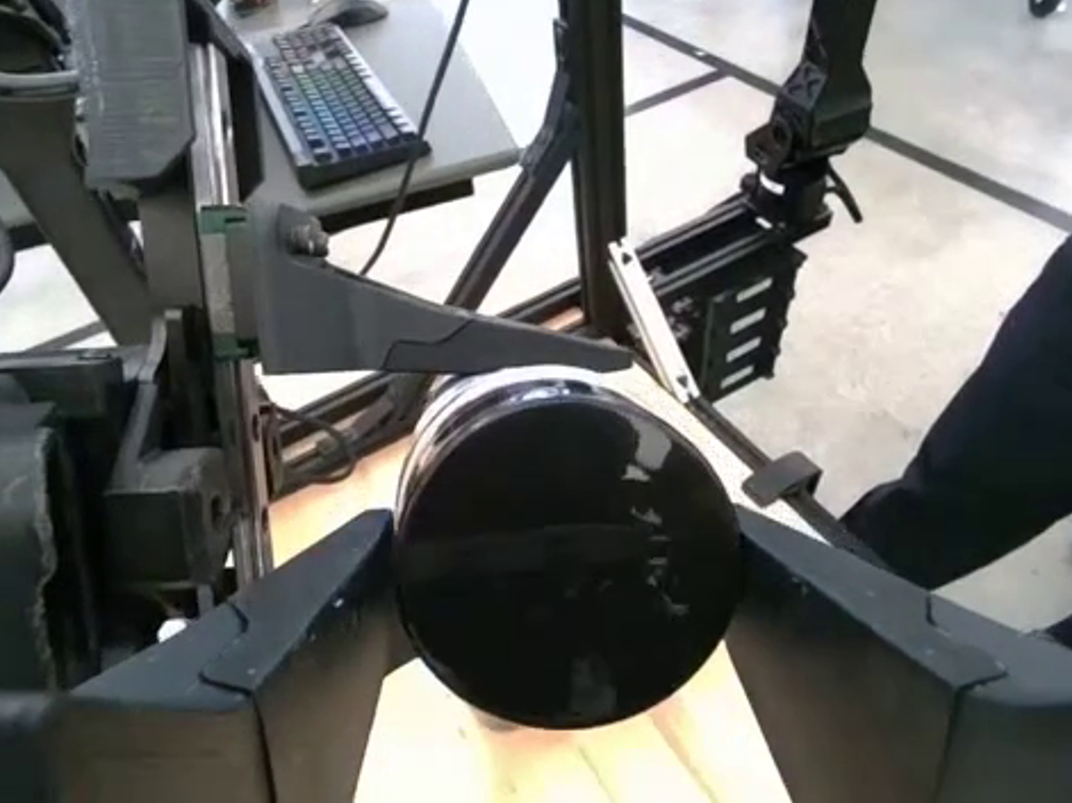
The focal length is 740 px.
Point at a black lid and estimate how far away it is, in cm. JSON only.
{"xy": [567, 551], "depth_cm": 9.1}
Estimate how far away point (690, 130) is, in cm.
256.5
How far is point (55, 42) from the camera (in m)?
0.349
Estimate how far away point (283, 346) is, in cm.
14.1
